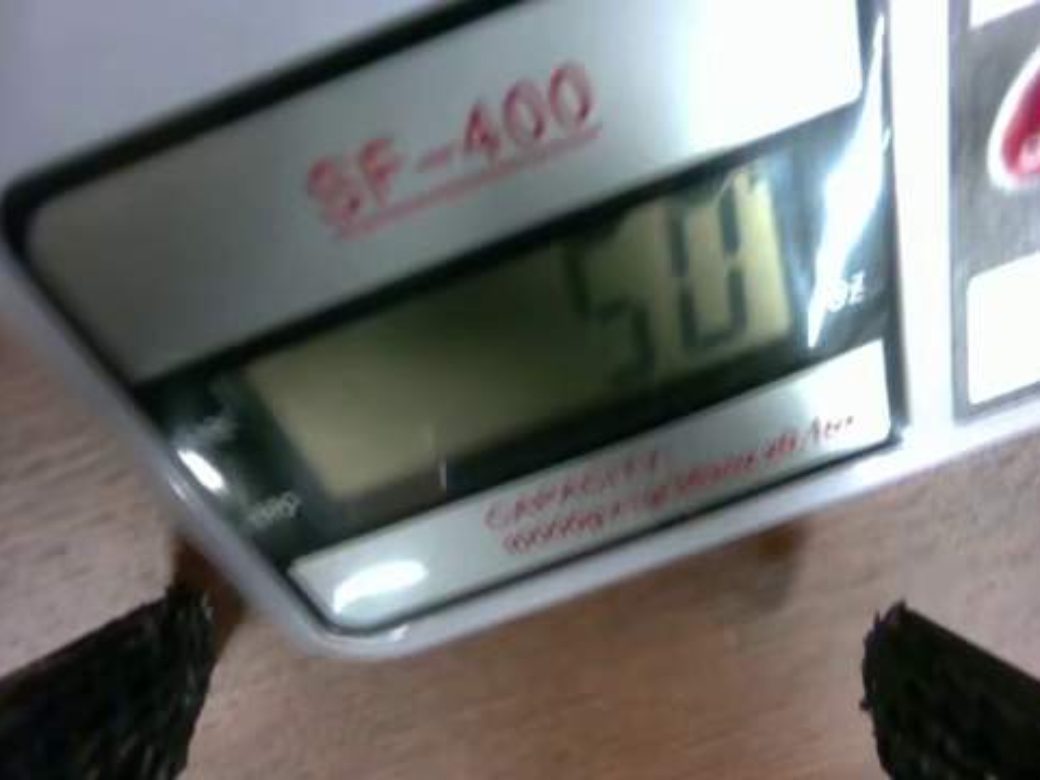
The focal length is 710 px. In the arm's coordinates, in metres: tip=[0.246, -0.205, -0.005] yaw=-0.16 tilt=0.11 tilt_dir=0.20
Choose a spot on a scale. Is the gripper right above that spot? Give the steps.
Scale: at (518, 295)
Going straight down, the gripper lands at: (540, 602)
Offset right in the image ≈ -0.004 m
Offset up in the image ≈ 0.052 m
Image right, in the arm's axes = (cos(yaw), sin(yaw)) = (cos(-0.16), sin(-0.16)) = (0.987, -0.159)
Image up, in the arm's axes = (-sin(yaw), cos(yaw)) = (0.159, 0.987)
Move = offset right × image right + offset up × image up = -0.004 × (0.987, -0.159) + 0.052 × (0.159, 0.987) = (0.004, 0.052) m
Target = tip + move = (0.246, -0.205) + (0.004, 0.052) = (0.250, -0.153) m
Length of the move = √(0.004² + 0.052²) = 0.052 m
Lined up (within 0.02 m)? 0.052 ≥ 0.02, so no
